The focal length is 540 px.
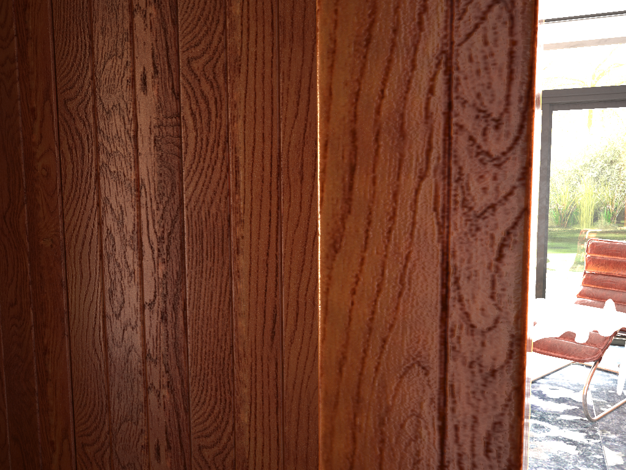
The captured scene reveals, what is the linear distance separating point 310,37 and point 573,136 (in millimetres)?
3941

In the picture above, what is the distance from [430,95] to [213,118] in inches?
32.3

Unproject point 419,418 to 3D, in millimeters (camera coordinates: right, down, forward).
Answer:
(78, 135, 399)

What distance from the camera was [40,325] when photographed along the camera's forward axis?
4.54 feet

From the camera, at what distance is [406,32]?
0.38 metres

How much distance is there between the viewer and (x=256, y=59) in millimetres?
1078

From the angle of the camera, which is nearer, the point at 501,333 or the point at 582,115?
the point at 501,333

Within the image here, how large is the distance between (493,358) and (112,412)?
118cm

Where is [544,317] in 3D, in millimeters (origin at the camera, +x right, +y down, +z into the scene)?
(1398, 500, 3275)

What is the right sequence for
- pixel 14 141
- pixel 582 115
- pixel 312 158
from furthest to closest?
pixel 582 115
pixel 14 141
pixel 312 158

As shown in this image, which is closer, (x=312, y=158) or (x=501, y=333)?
(x=501, y=333)

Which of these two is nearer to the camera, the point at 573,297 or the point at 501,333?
the point at 501,333

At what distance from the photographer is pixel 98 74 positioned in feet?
4.05

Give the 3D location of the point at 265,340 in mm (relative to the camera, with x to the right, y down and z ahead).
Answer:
(-100, 220, 1131)

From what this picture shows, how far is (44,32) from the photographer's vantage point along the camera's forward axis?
1285mm

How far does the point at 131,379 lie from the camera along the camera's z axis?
4.21ft

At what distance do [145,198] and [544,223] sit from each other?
399 centimetres

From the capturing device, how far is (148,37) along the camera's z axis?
3.84ft

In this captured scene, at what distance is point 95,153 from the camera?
1261mm

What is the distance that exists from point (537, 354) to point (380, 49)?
4.22 m

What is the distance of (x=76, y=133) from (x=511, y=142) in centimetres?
116

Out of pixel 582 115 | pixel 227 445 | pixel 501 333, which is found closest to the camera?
pixel 501 333

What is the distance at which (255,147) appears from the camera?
1097mm
